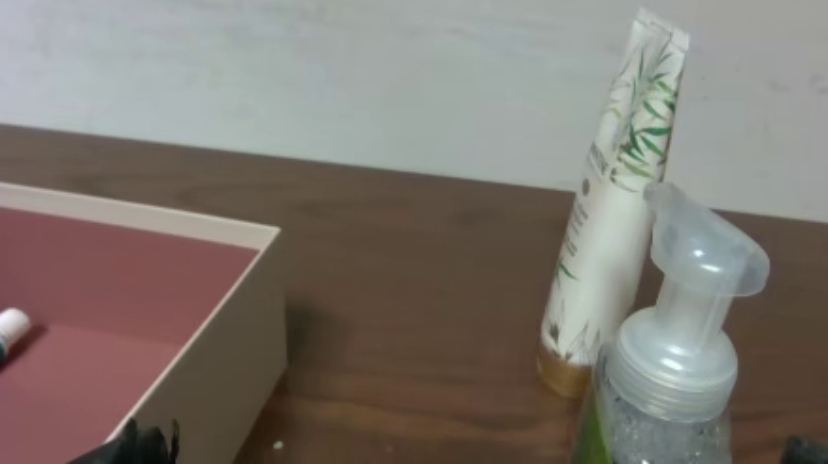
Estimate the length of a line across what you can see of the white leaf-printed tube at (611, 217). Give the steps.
Real size ~ 20.5 cm
Endpoints: (567, 394), (661, 19)
Size in pixels = sqrt((661 - 567)**2 + (394 - 19)**2) = 387 px
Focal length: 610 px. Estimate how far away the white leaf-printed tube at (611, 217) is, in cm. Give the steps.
Depth = focal length * real size / size in pixels = 610 * 20.5 / 387 = 32.3 cm
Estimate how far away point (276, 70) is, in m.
0.56
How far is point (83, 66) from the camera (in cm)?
56.7
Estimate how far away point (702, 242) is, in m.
0.18
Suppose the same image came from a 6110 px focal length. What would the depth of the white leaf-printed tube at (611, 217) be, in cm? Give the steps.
Depth = focal length * real size / size in pixels = 6110 * 20.5 / 387 = 323.7 cm
